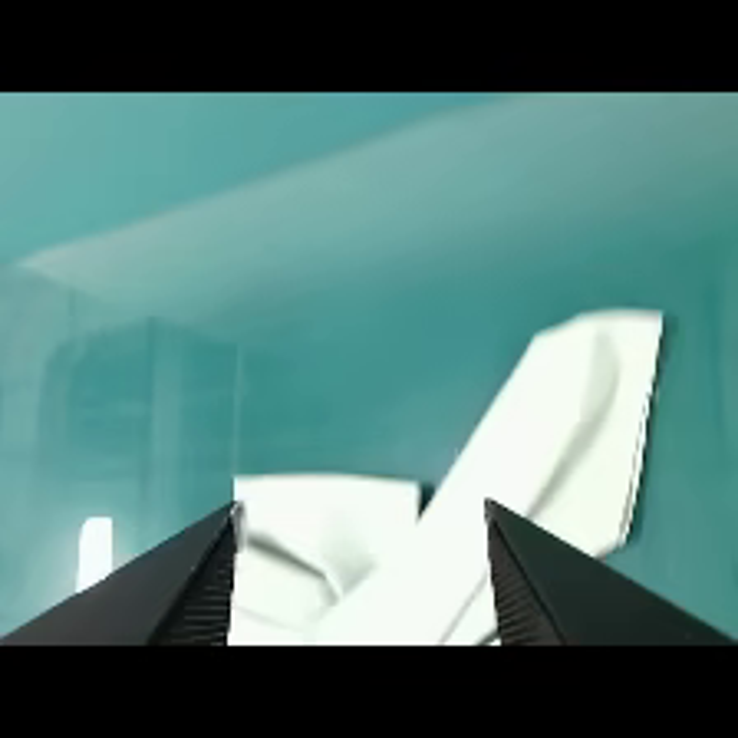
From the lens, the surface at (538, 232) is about 52 centimeters away.
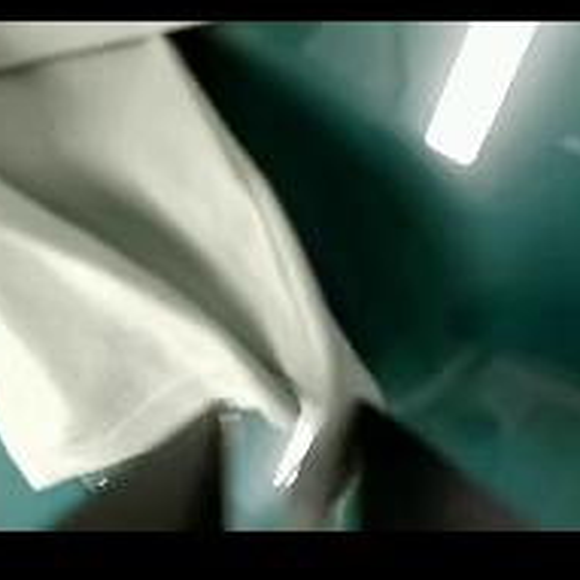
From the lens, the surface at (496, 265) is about 15 centimeters away.
